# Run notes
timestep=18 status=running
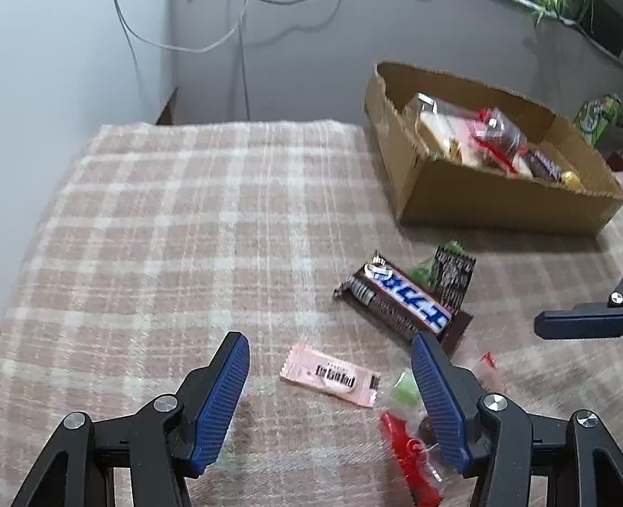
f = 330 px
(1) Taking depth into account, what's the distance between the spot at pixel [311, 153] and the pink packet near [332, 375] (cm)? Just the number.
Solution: 19.0
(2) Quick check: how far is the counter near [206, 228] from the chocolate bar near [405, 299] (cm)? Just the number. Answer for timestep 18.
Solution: 13.6
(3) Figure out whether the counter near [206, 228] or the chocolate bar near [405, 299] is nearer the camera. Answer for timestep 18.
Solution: chocolate bar
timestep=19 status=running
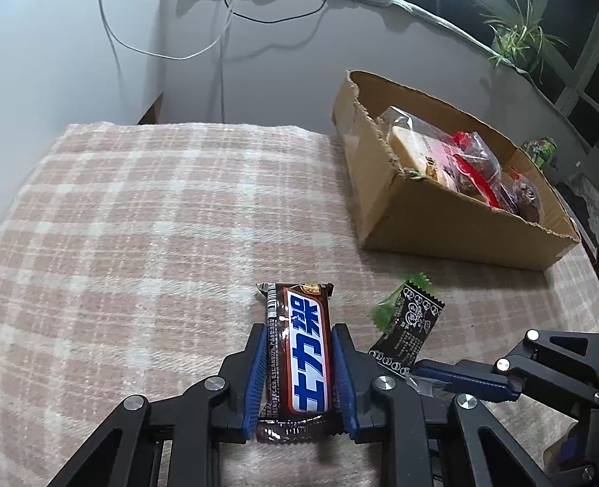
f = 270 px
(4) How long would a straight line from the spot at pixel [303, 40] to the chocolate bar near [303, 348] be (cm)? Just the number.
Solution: 61.1
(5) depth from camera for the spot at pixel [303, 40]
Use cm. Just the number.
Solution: 47.5
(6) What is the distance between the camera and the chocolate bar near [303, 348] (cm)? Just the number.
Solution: 10.7
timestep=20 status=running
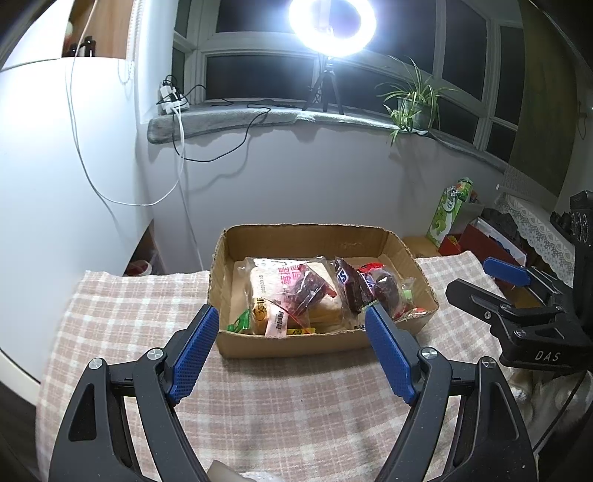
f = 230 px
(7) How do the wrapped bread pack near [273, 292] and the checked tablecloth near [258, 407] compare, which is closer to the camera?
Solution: checked tablecloth
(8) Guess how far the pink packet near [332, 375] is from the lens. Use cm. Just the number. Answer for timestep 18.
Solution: 16.0
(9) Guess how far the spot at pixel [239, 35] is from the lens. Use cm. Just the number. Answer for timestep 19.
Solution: 45.0
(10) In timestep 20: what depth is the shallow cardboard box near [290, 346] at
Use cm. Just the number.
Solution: 20.7
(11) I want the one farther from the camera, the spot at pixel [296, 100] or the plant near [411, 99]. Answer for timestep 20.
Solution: spot at pixel [296, 100]
